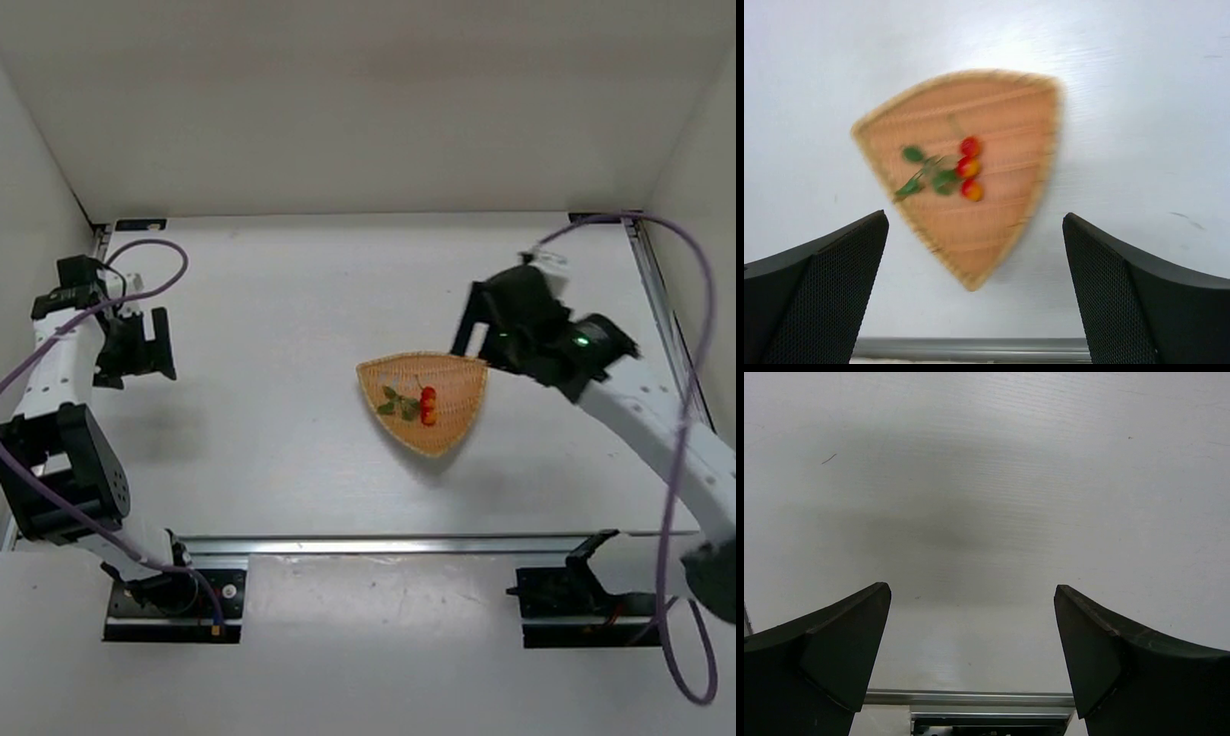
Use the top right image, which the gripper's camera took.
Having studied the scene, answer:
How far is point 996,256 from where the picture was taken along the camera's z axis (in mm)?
323

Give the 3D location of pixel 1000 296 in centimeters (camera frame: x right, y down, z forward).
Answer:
(1.6, 13.8, 37.0)

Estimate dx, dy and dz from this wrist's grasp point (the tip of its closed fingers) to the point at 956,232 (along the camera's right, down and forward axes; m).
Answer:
(-0.030, 0.039, 0.204)

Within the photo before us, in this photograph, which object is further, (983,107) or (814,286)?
(983,107)

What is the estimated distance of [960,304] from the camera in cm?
38.4

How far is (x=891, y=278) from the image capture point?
0.402 metres

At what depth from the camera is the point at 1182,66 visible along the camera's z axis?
294 millimetres

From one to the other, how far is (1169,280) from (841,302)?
104 millimetres

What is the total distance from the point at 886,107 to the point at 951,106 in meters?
0.079

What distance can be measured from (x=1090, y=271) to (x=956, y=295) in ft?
0.993

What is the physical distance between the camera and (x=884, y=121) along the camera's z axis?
35.5 centimetres

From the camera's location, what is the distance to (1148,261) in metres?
0.087

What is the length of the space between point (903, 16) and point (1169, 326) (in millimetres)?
394

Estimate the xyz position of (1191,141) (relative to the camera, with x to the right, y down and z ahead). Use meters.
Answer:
(0.208, -0.046, 0.300)

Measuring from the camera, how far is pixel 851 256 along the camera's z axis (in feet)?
0.370

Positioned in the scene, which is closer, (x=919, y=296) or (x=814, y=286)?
(x=814, y=286)

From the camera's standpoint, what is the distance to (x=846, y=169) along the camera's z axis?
0.396 meters

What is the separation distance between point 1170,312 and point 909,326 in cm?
40.8

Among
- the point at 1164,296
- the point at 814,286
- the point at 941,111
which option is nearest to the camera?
the point at 1164,296

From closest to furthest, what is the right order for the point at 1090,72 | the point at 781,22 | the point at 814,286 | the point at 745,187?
1. the point at 814,286
2. the point at 1090,72
3. the point at 781,22
4. the point at 745,187

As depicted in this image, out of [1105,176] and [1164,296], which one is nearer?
[1164,296]

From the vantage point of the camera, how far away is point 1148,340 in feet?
0.236

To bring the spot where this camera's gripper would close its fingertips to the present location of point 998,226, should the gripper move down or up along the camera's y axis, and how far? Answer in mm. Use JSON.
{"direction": "down", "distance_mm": 28}

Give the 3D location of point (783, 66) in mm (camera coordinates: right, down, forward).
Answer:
(-274, -162, 395)

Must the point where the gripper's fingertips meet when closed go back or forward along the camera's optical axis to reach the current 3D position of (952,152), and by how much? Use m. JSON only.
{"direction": "forward", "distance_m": 0.201}

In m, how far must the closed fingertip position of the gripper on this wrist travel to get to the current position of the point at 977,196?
0.196

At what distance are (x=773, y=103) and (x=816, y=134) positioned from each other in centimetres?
8.1
